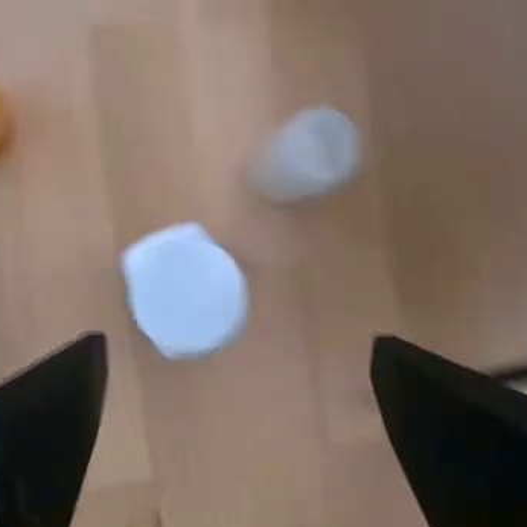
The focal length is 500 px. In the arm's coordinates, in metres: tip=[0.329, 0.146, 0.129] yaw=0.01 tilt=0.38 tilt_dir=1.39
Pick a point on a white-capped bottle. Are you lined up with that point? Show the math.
White-capped bottle: pixel (185, 290)
Spot straight below the gripper: (215, 330)
Offset right in the image ~ -0.010 m
Offset up in the image ~ 0.014 m
Image right, in the arm's axes = (cos(yaw), sin(yaw)) = (cos(0.01), sin(0.01)) = (1.000, 0.010)
Image up, in the arm's axes = (-sin(yaw), cos(yaw)) = (-0.010, 1.000)
Move = offset right * image right + offset up * image up = -0.010 * (1.000, 0.010) + 0.014 * (-0.010, 1.000) = (-0.010, 0.014) m
Target = tip + move = (0.329, 0.146) + (-0.010, 0.014) = (0.319, 0.160) m
Distance to move = sqrt((-0.010)**2 + 0.014**2) = 0.017 m
Lined up (within 0.02 m)? 0.017 < 0.02, so yes
